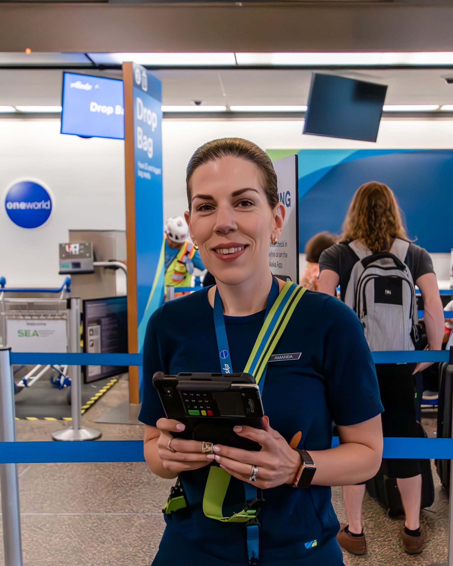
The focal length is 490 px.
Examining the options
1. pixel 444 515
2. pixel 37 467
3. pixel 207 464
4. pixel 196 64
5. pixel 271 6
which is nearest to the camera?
pixel 207 464

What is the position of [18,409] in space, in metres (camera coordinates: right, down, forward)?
(-2.08, 1.26, 4.93)

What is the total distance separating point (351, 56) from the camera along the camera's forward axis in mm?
5484

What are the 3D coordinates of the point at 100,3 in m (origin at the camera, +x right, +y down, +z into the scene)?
(-1.13, -2.50, 4.41)

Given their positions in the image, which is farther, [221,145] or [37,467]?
[37,467]

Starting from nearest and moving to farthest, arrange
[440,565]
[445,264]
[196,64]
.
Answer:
[440,565] < [196,64] < [445,264]

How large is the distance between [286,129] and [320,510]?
7659mm

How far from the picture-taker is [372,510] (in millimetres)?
2977

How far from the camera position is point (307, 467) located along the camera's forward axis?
2.98 feet

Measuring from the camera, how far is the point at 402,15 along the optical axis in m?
4.51

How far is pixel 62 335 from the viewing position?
4559 mm

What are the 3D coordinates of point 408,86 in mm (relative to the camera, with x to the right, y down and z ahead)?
(2416, -2607, 6535)

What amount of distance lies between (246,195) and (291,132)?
7.44 meters

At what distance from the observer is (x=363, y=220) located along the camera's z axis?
8.49 ft

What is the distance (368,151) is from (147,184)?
4.53m

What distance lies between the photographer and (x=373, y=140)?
3311 millimetres

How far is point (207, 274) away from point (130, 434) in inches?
59.9

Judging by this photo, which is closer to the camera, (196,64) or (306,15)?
(306,15)

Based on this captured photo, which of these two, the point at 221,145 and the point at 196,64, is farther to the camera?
the point at 196,64

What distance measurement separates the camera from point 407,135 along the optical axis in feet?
26.0

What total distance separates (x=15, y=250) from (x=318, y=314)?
8167 mm

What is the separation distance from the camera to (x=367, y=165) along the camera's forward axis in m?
7.93

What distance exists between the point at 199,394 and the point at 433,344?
7.35 ft
